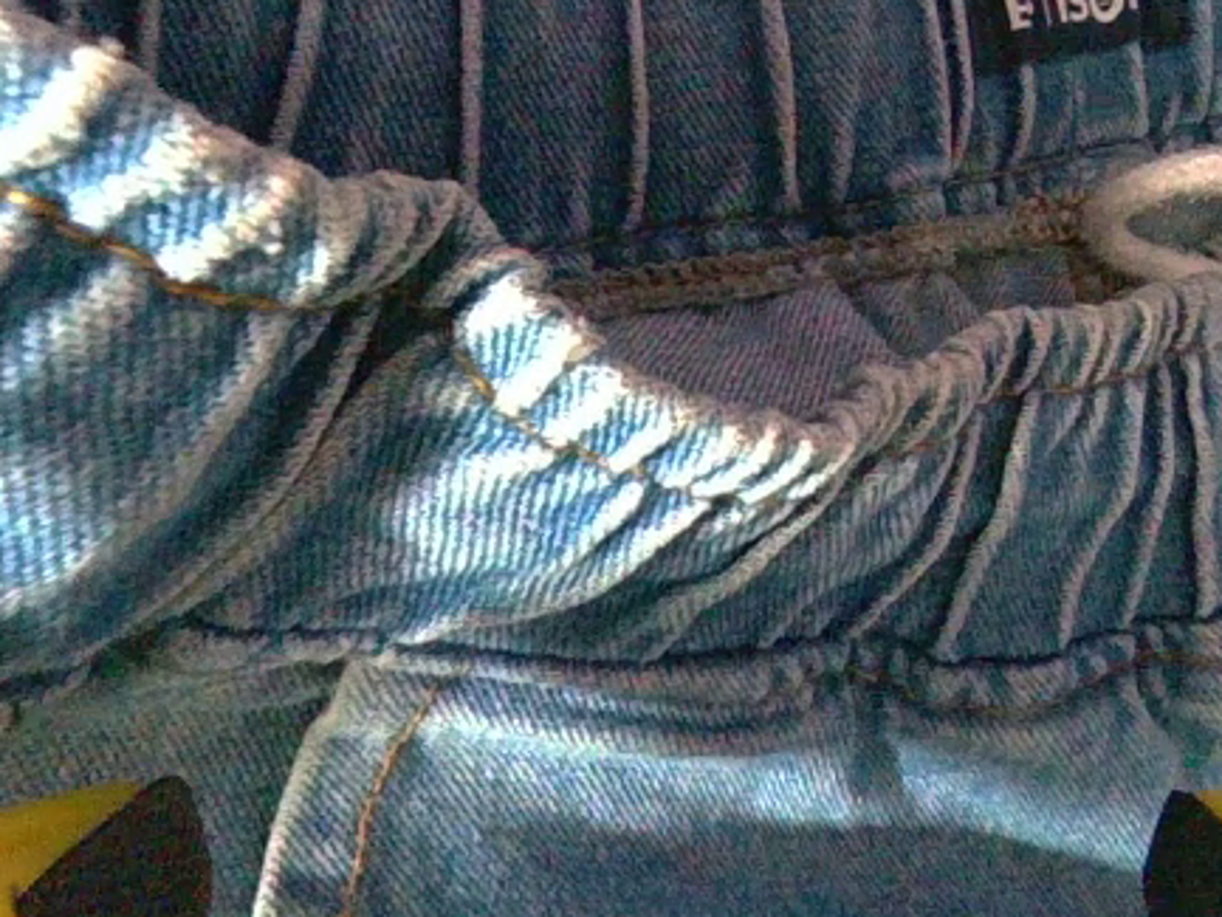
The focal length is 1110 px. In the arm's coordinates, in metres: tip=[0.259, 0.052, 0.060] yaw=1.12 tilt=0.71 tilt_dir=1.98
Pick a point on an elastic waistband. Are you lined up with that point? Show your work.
Elastic waistband: pixel (611, 63)
Spot straight below the gripper: (516, 682)
Offset right in the picture ~ 0.010 m
Offset up in the picture ~ 0.074 m
Picture right, in the arm's axes = (cos(yaw), sin(yaw)) = (cos(1.12), sin(1.12)) = (0.436, 0.900)
Picture up, in the arm's axes = (-sin(yaw), cos(yaw)) = (-0.900, 0.436)
Move = offset right * picture right + offset up * picture up = 0.010 * (0.436, 0.900) + 0.074 * (-0.900, 0.436) = (-0.062, 0.041) m
New position = tip + move = (0.259, 0.052) + (-0.062, 0.041) = (0.197, 0.093) m
Distance to move = sqrt((-0.062)**2 + 0.041**2) = 0.074 m
Lined up (within 0.02 m)? 0.074 >= 0.02, so no
